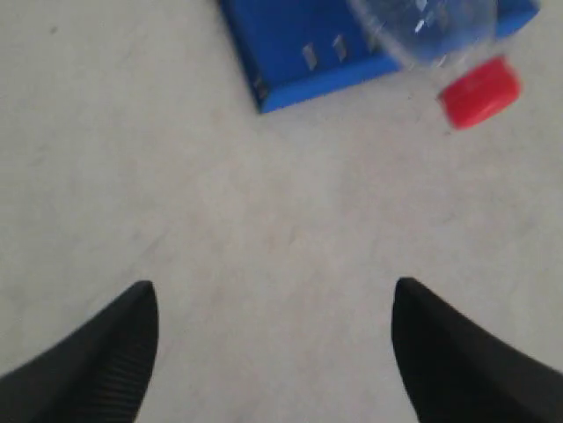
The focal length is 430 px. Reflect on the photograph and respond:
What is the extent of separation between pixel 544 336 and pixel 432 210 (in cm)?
9.7

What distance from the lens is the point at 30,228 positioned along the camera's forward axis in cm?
20.4

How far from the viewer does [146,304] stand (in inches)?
3.99

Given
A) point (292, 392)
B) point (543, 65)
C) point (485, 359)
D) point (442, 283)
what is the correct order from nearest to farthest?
point (485, 359)
point (292, 392)
point (442, 283)
point (543, 65)

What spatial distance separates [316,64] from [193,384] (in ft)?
0.572

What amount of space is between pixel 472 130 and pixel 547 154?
0.057m

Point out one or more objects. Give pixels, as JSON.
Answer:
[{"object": "cap", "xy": [479, 92]}]

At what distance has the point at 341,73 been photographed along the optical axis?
0.805ft

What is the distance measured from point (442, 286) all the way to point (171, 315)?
0.491 ft

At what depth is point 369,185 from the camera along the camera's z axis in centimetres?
25.4

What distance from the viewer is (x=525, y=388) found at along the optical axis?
6.7 cm

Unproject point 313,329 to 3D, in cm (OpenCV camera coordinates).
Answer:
(1.7, 6.9, 22.3)

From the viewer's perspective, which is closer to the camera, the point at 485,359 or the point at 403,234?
the point at 485,359

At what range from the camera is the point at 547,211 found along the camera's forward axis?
280mm

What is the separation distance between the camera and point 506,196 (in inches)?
10.85

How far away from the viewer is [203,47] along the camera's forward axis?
0.253 metres

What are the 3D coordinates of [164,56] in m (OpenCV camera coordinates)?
(-0.066, -0.078, 0.246)

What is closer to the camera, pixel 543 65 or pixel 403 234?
pixel 403 234
